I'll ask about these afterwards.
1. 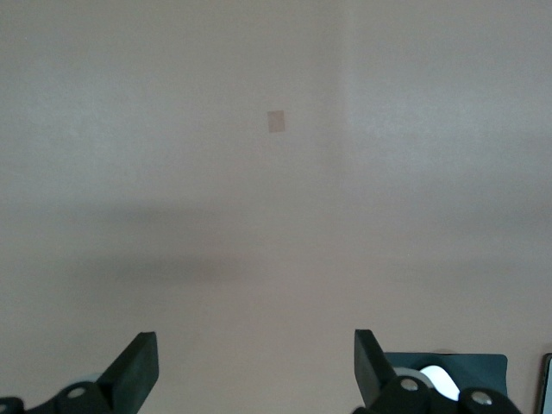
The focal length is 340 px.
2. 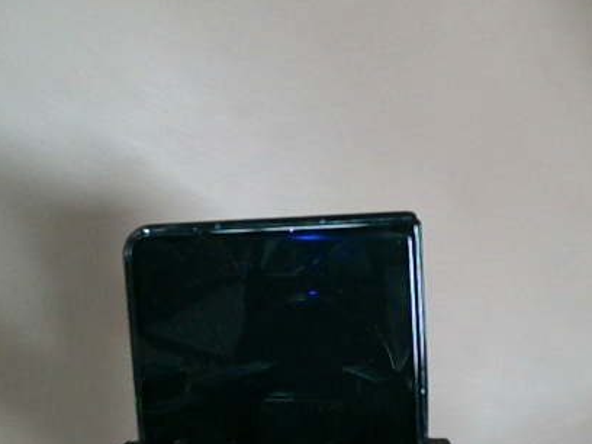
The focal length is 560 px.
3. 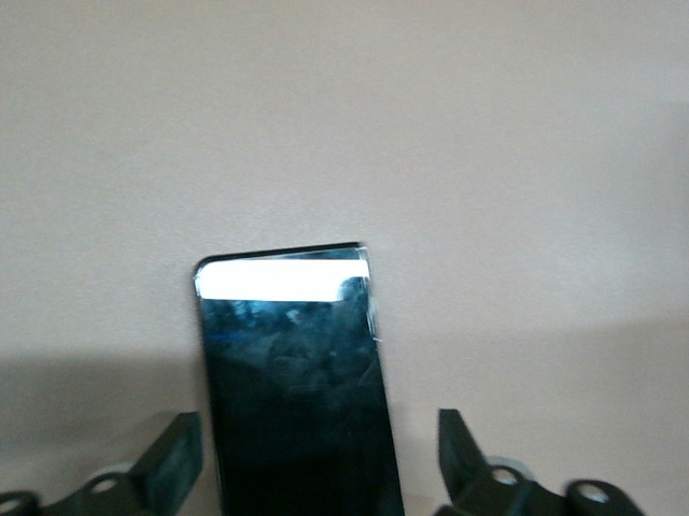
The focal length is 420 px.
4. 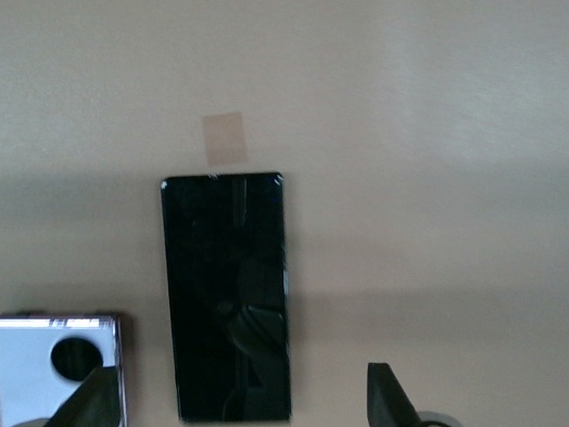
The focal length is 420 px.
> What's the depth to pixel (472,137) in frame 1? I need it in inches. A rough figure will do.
It's roughly 19 inches from the lens.
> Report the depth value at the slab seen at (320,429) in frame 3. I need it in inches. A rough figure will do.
7 inches, roughly.
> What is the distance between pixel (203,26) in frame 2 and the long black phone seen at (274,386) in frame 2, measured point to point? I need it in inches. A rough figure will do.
Approximately 6 inches.
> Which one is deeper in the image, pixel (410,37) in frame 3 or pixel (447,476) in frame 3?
Pixel (410,37) in frame 3 sits farther back.
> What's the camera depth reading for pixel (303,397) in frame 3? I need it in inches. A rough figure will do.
I'd estimate 7 inches.
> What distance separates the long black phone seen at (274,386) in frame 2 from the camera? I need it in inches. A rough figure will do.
About 5 inches.
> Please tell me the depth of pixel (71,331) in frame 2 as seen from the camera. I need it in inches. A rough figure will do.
Somewhere near 9 inches.
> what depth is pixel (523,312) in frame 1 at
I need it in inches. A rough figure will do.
20 inches or so.
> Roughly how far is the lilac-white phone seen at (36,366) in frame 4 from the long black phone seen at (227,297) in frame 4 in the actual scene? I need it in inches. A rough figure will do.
5 inches or so.
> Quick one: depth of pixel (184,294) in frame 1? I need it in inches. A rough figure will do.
I'd estimate 20 inches.
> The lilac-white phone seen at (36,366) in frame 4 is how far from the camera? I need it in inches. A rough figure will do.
It's 10 inches away.
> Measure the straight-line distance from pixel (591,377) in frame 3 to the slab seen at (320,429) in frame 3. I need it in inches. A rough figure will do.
Around 6 inches, point to point.
